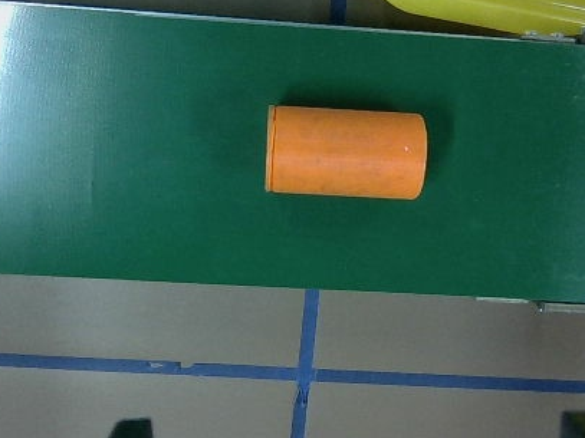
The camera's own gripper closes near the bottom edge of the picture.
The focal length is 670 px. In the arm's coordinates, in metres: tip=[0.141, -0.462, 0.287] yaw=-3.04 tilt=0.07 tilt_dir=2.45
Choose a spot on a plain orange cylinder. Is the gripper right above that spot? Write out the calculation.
Plain orange cylinder: at (337, 152)
Spot straight below the gripper: (306, 230)
Gap right in the image ≈ 0.014 m
Gap up in the image ≈ 0.048 m
Image right, in the arm's axes = (cos(yaw), sin(yaw)) = (cos(-3.04), sin(-3.04)) = (-0.995, -0.101)
Image up, in the arm's axes = (-sin(yaw), cos(yaw)) = (0.101, -0.995)
Move = gap right × image right + gap up × image up = 0.014 × (-0.995, -0.101) + 0.048 × (0.101, -0.995) = (-0.009, -0.049) m
Target = tip + move = (0.141, -0.462) + (-0.009, -0.049) = (0.132, -0.511) m
Distance to move = √((-0.009)² + (-0.049)²) = 0.050 m
Lined up (within 0.02 m)? 0.050 ≥ 0.02, so no
